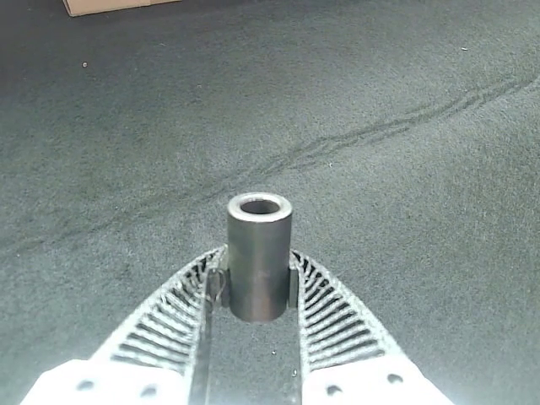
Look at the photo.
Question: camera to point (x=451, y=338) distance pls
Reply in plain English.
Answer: 0.185 metres or so.

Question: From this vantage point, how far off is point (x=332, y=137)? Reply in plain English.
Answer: Roughly 0.249 metres.

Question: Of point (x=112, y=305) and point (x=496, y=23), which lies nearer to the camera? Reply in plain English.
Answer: Point (x=112, y=305) sits closer.

